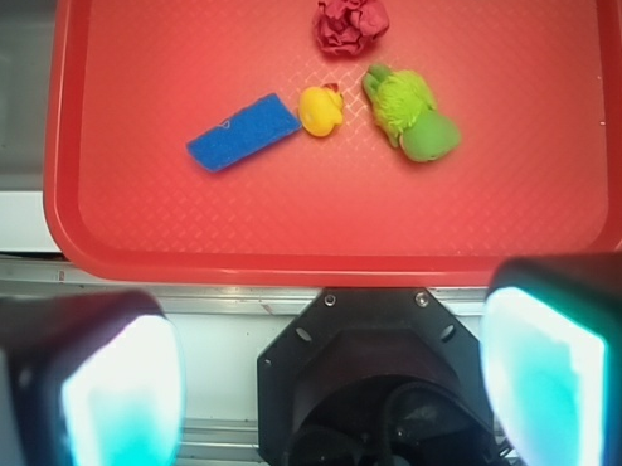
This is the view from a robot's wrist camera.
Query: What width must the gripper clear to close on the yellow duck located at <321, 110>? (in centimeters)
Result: roughly 3.0 cm
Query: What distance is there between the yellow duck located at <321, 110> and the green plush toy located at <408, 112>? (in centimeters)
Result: roughly 5.7 cm
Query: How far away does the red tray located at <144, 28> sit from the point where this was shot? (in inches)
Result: roughly 11.6 in
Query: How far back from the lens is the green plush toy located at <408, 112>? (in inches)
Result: roughly 10.6 in
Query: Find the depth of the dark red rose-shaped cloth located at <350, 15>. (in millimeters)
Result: roughly 271 mm
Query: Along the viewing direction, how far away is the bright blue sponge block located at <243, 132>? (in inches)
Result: roughly 10.9 in
